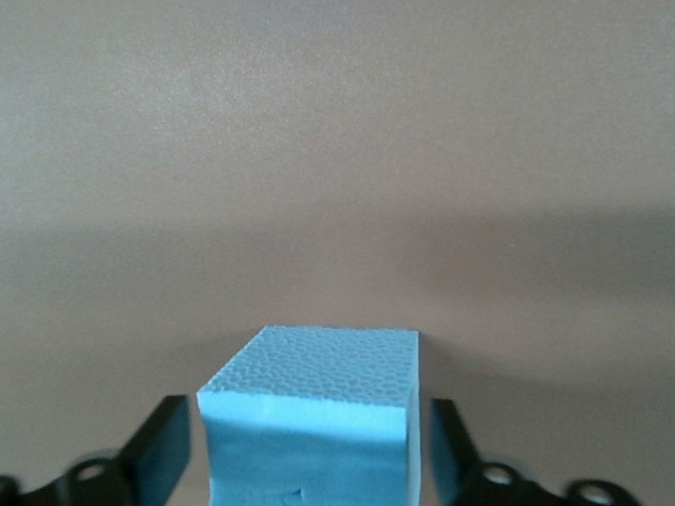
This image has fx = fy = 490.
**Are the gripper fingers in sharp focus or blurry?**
The gripper fingers look blurry.

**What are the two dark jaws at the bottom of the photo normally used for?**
They are normally used for gripping and holding objects.

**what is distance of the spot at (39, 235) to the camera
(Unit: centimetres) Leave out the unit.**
20.3

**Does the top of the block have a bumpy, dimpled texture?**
Yes, the top of the block has a bumpy, dimpled texture.

